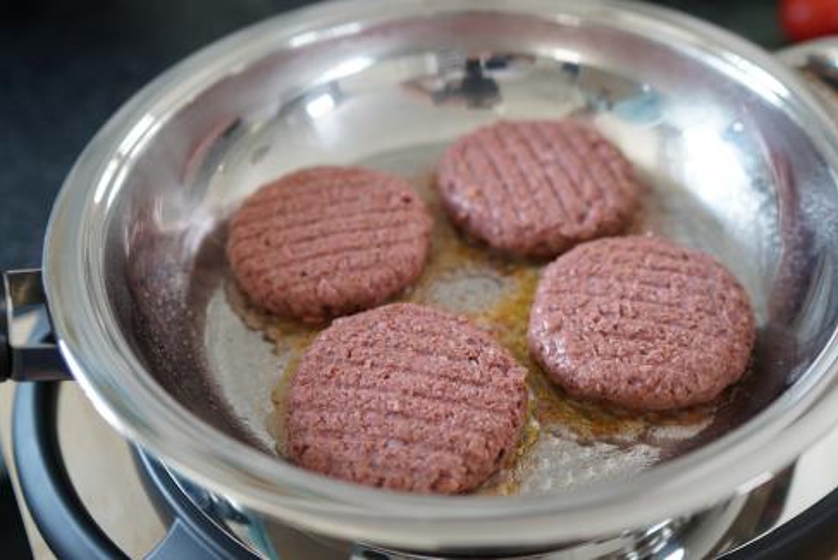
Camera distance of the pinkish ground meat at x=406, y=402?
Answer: ~57.8 cm
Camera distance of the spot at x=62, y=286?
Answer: ~54.2 cm
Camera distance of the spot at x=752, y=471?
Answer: ~48.9 cm
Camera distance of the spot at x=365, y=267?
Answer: ~64.5 cm
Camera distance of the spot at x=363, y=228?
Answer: ~66.2 cm
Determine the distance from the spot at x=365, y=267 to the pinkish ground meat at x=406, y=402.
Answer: ~8.8 cm
